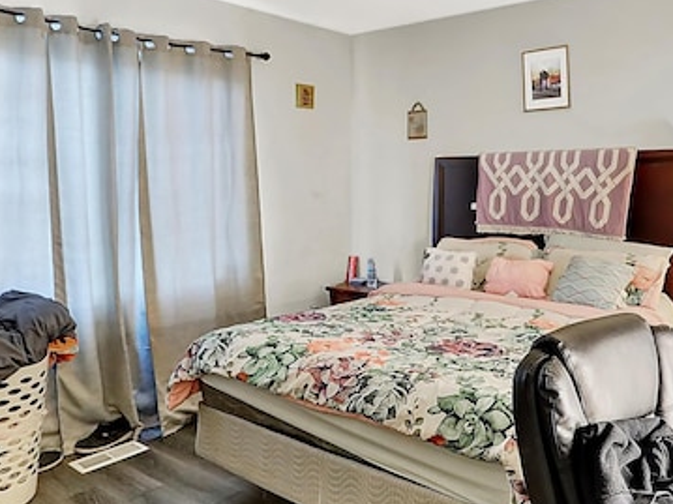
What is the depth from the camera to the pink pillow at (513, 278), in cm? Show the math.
Opposite edges: (486, 273), (549, 280)
Actual span parallel to the image plane ≈ 35.5 cm
Span in pixels = √((549 − 486)² + (280 − 273)²) = 63 px
Focal length ≈ 630 px
Distance from the camera = focal length × actual span / span in pixels = 630 × 35.5 / 63 = 355.0 cm
